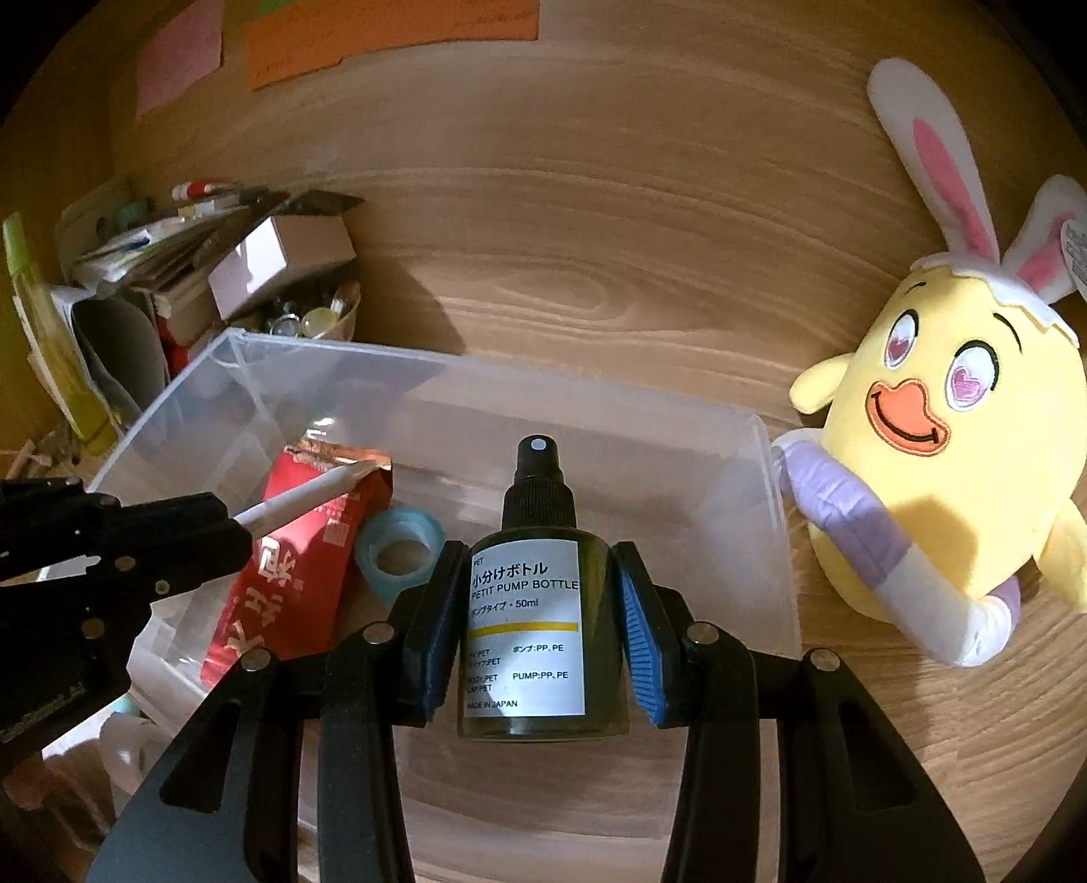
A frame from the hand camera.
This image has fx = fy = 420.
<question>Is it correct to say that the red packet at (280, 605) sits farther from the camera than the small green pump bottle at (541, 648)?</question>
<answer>yes</answer>
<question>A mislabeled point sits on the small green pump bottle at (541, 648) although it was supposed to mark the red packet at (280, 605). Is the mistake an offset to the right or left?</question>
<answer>right</answer>
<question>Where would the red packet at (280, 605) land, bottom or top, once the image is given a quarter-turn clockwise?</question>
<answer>top</answer>
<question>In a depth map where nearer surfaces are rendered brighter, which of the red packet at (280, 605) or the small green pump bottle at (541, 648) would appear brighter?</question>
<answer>the small green pump bottle</answer>
